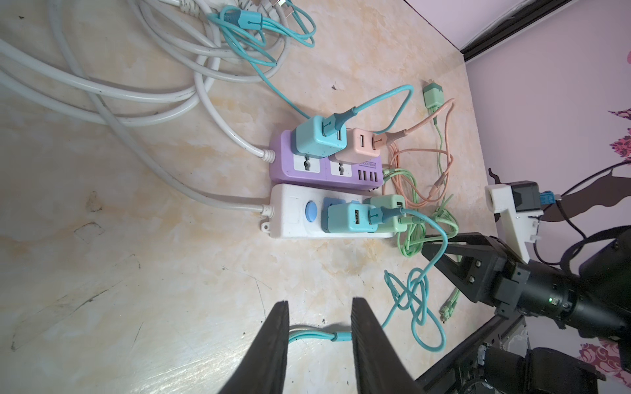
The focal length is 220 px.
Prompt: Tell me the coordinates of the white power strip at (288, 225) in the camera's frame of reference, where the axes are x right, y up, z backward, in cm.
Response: (-3.1, -3.5, -21.8)

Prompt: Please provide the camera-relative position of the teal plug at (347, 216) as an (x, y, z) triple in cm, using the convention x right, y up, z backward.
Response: (2.7, -2.6, -20.7)

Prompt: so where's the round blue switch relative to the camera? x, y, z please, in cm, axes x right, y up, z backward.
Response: (-0.7, -2.2, -23.5)

